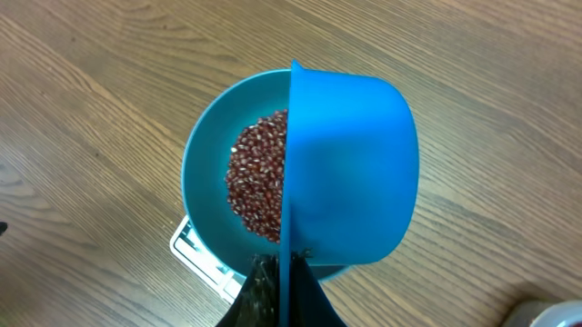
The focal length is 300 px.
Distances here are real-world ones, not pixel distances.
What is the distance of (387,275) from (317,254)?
9.07 inches

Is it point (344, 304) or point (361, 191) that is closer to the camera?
point (361, 191)

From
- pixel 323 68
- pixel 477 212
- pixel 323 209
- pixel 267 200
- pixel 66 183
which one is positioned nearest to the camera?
pixel 323 209

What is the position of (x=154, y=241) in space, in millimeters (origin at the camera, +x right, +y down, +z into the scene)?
(-156, 92, 340)

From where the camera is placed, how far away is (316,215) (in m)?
0.097

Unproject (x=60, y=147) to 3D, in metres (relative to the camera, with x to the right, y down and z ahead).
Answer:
(-0.292, -0.018, 0.374)

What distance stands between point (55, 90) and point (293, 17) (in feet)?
1.065

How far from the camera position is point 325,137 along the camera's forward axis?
97mm

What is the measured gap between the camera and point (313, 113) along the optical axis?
9.9 cm

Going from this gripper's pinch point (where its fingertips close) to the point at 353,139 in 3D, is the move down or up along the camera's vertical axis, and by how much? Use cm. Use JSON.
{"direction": "up", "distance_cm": 4.2}

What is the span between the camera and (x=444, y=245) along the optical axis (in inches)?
11.55

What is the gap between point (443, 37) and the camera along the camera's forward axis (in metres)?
0.317

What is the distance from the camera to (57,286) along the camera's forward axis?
0.352m

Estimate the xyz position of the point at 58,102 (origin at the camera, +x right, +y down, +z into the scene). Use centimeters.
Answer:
(-30.0, -7.8, 38.2)

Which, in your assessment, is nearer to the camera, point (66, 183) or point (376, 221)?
point (376, 221)

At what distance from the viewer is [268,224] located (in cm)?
27.1

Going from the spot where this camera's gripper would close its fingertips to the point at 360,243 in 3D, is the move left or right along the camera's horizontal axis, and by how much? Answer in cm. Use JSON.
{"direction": "right", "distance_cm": 2.6}

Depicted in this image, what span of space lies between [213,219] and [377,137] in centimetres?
18.9

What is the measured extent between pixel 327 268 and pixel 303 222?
132 millimetres

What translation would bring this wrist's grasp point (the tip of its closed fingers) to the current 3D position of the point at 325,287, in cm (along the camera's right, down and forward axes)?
(3.8, 9.6, 21.1)

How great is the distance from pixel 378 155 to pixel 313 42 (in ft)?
0.900

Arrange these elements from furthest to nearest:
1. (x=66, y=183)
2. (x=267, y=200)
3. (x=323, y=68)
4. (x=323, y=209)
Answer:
(x=66, y=183) → (x=323, y=68) → (x=267, y=200) → (x=323, y=209)

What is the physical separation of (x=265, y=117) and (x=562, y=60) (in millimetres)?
305

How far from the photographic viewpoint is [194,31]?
0.364 metres

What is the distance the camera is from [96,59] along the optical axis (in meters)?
0.381

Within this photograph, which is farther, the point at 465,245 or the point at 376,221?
the point at 465,245

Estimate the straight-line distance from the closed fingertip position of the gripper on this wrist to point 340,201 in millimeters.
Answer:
28
